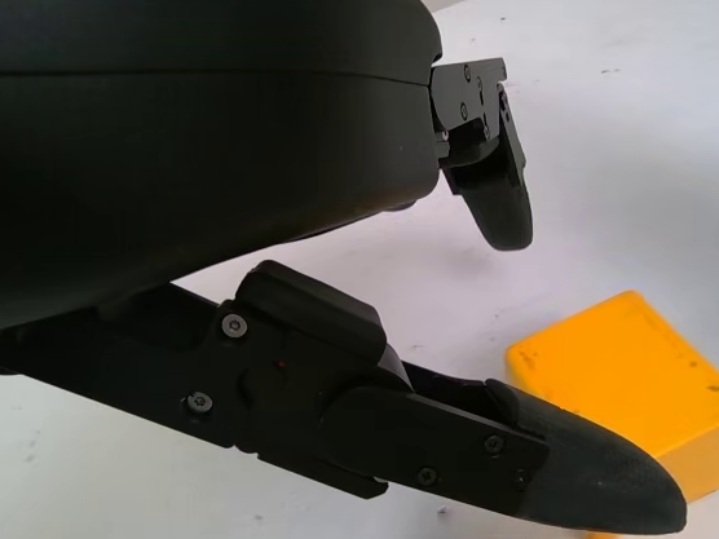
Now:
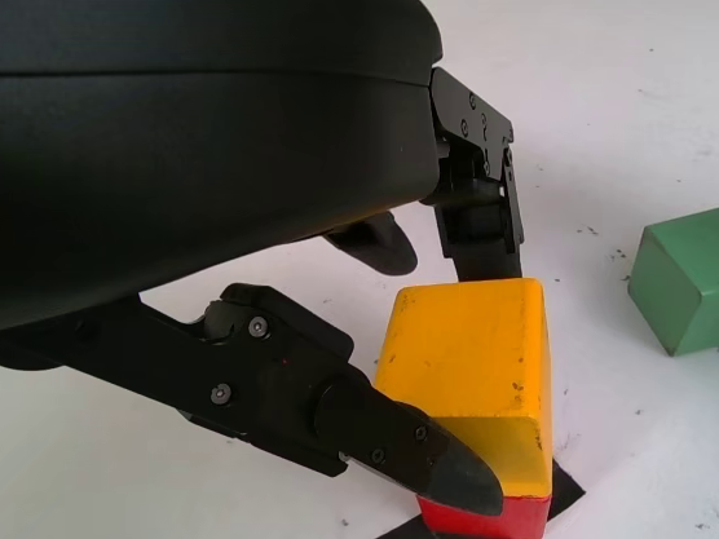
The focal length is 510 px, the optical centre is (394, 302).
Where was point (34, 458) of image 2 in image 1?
[72, 462]
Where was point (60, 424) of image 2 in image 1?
[106, 430]
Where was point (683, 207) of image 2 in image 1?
out of view
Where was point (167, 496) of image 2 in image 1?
out of view
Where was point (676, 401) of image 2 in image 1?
out of view
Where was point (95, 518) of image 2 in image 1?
out of view
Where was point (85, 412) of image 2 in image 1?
[132, 423]
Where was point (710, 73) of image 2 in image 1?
out of view
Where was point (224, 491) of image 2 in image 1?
out of view
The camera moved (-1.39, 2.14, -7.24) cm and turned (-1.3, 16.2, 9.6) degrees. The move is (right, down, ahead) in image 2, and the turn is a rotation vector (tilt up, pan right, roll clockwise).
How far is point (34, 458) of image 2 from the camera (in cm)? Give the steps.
Match in image 1: (72, 462)
Lens distortion: small
With the camera's turn undone = (72, 462) rotated by (1.3, -16.2, -9.6) degrees = (-133, 567)
Parallax in x = -133 - 34 = -167 px
Pixels from centre = -133 - 394 = -527 px
Depth = (focal length * move right - pixels from centre * move ahead) / parallax = (510 * (-1.39) - (-527) * (-7.24)) / (-167) = (-708.9 - 3815.48) / (-167) = -4524.38 / (-167) = 27.1 cm
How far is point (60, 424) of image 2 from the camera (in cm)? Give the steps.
Match in image 1: (106, 430)
Lens distortion: small
With the camera's turn undone = (106, 430) rotated by (1.3, -16.2, -9.6) degrees = (-90, 517)
Parallax in x = -90 - 60 = -150 px
Pixels from centre = -90 - 394 = -484 px
Depth = (focal length * move right - pixels from centre * move ahead) / parallax = (510 * (-1.39) - (-484) * (-7.24)) / (-150) = (-708.9 - 3504.16) / (-150) = -4213.06 / (-150) = 28.1 cm
